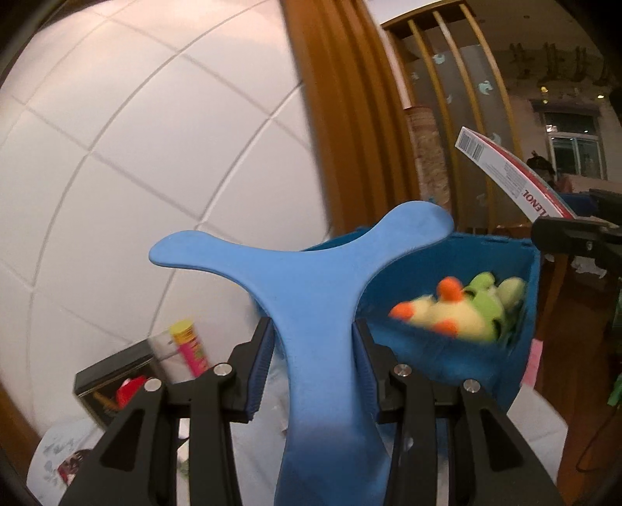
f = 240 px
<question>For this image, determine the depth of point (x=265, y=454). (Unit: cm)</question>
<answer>About 36.3 centimetres.</answer>
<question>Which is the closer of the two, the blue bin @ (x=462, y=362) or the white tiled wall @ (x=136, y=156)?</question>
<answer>The nearer one is the blue bin.</answer>
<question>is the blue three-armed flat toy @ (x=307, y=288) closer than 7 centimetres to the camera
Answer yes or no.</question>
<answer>No.</answer>
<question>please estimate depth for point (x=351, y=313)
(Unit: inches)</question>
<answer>Around 4.7 inches.</answer>
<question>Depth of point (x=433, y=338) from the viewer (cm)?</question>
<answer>20.4 centimetres from the camera.</answer>
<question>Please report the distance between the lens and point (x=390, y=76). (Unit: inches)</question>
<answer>The camera is 31.3 inches from point (x=390, y=76).</answer>
